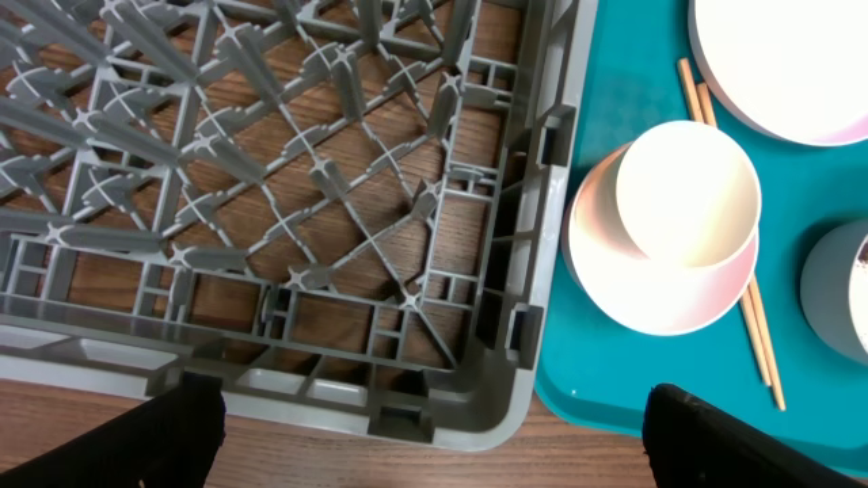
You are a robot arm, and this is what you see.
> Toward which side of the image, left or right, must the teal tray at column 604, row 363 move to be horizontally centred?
left
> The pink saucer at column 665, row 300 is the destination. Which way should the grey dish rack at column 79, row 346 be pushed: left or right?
right
